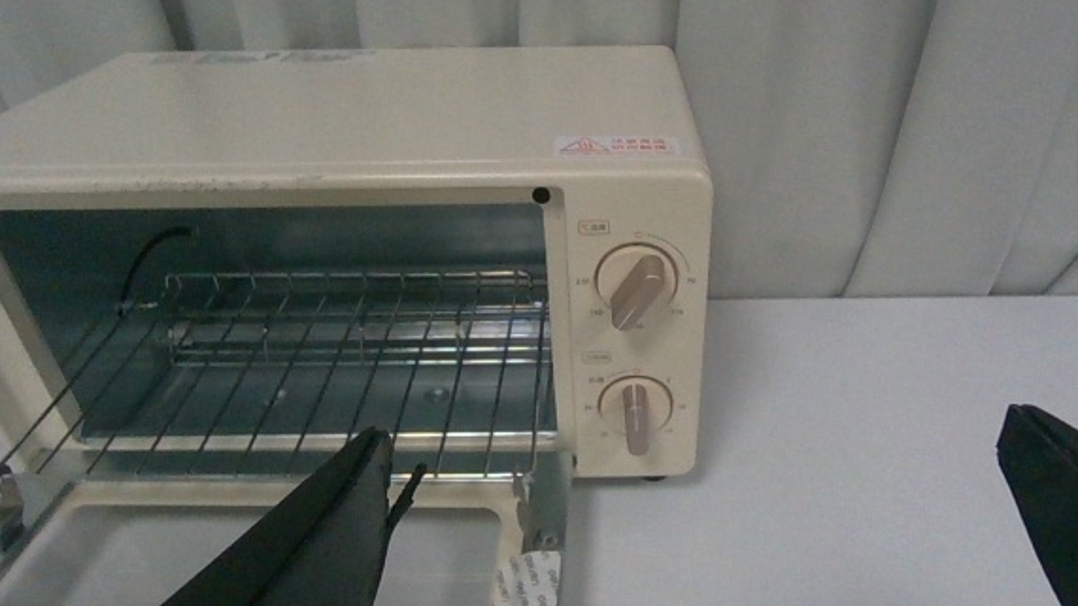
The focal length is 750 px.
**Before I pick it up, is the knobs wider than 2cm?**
Yes.

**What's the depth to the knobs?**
About 32.6cm.

